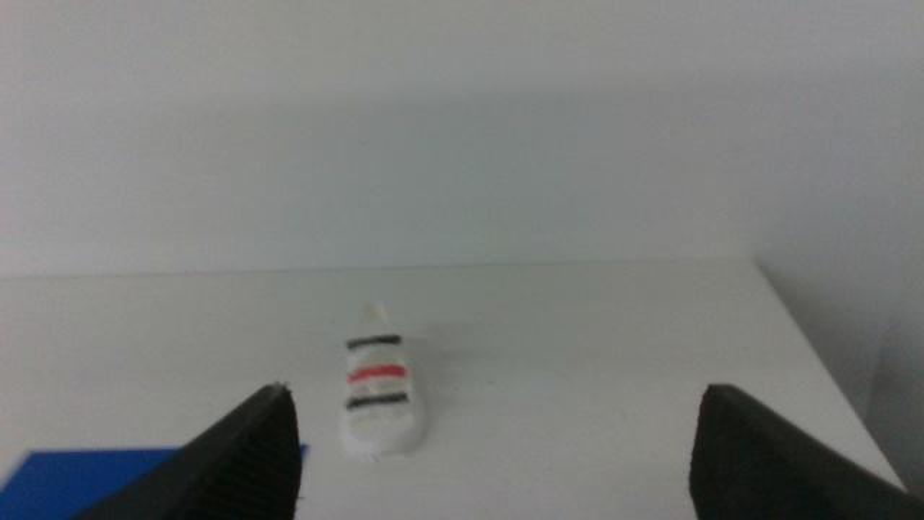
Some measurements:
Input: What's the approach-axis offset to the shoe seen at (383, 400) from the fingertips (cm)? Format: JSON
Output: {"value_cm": 29.0}
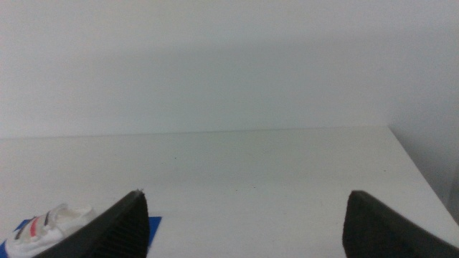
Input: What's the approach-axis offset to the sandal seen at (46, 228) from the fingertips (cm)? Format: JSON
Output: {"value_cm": 20.6}
